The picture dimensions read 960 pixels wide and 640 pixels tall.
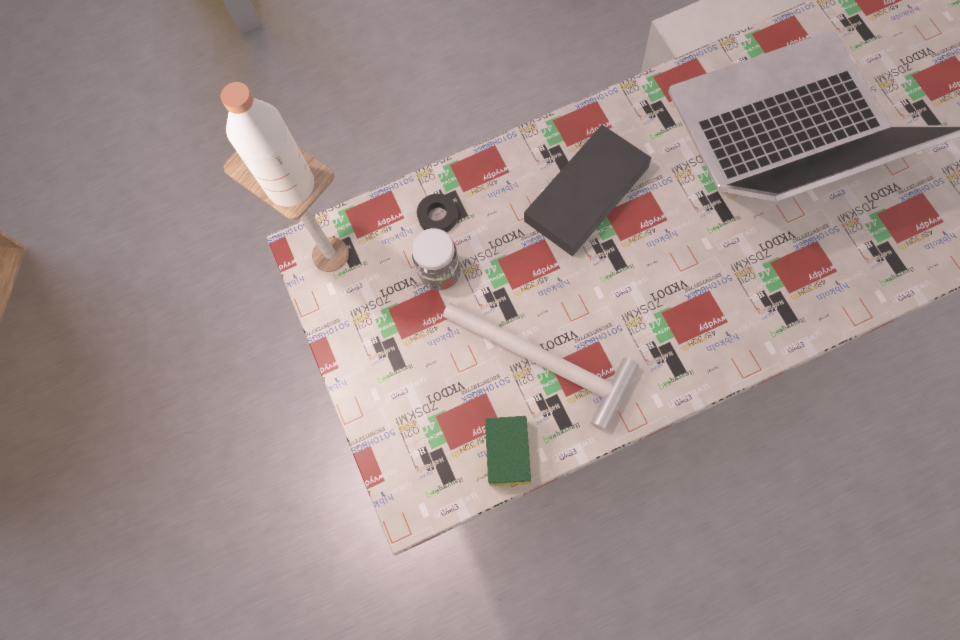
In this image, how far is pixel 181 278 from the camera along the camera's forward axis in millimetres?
2122

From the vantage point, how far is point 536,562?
1.838 meters

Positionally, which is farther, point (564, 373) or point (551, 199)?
point (551, 199)

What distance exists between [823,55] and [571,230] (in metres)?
0.533

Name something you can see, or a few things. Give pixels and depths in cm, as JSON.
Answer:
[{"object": "hammer", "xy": [555, 364], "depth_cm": 117.3}, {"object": "jar", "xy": [436, 259], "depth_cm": 115.9}]

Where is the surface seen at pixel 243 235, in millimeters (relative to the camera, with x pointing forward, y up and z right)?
(2150, 228, -639)

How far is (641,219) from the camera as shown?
1.264m

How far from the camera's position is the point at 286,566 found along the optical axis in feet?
6.140

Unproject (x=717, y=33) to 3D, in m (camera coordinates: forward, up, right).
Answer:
(1.953, 0.703, 0.583)

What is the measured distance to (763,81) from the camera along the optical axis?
1.314 meters

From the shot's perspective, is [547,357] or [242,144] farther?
[547,357]

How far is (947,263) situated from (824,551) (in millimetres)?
857

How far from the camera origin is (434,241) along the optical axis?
116.8 centimetres

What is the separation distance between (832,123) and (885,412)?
0.906 meters

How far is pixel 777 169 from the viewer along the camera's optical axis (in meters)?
1.236

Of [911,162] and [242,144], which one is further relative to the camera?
[911,162]

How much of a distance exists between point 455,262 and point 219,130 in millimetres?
1358

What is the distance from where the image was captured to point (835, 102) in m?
1.292
